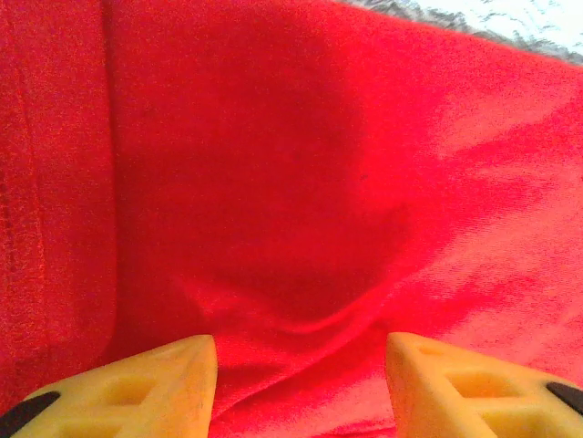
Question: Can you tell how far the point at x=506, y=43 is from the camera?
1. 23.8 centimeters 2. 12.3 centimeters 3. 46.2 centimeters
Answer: 2.

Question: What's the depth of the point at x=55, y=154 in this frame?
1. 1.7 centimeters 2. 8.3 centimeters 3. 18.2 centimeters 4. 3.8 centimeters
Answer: 2.

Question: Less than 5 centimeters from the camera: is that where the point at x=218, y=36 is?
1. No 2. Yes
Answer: 1.

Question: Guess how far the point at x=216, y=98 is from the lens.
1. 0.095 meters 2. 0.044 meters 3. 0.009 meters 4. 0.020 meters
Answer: 1.

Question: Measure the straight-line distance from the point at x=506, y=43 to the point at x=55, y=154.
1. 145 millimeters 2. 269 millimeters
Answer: 1.

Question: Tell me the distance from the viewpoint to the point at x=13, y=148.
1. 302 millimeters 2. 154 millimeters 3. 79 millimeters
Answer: 3.

